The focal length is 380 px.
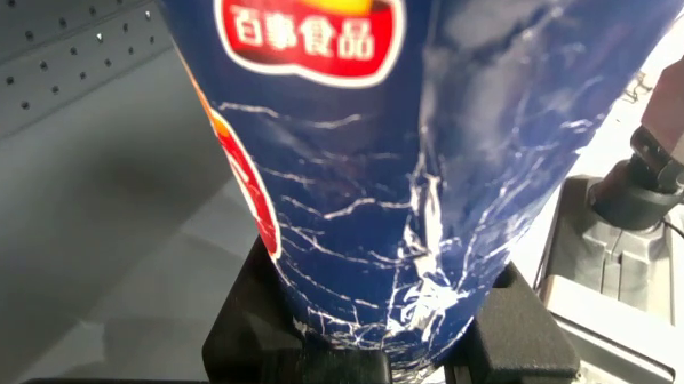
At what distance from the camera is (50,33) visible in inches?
10.65

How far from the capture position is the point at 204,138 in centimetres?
32.6

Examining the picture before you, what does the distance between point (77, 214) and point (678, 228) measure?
68.9 centimetres

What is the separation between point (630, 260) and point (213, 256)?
0.50m

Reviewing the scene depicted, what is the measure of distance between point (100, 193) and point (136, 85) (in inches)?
4.79

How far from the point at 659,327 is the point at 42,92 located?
2.131ft

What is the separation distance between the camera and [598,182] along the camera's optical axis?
524mm

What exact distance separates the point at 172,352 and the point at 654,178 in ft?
1.73

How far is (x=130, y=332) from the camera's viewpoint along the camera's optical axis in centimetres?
22.1

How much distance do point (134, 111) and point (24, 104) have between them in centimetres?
7.6

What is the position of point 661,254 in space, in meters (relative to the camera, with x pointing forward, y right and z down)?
(0.481, 0.411, 0.080)

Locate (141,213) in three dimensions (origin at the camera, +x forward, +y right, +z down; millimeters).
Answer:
(271, -147, 15)

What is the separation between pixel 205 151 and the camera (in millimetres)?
318

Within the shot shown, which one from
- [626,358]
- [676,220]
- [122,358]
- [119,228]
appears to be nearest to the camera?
[122,358]

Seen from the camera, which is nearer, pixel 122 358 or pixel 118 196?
pixel 122 358

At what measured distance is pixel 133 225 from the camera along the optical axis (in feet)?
0.87

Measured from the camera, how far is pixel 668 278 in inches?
18.19

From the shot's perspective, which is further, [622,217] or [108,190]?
[622,217]

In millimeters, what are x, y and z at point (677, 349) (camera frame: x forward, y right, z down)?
(409, 366, 172)

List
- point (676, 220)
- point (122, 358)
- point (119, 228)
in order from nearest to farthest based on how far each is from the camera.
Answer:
1. point (122, 358)
2. point (119, 228)
3. point (676, 220)

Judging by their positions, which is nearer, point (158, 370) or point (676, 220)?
point (158, 370)

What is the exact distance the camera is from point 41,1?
254 mm

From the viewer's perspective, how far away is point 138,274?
244 millimetres
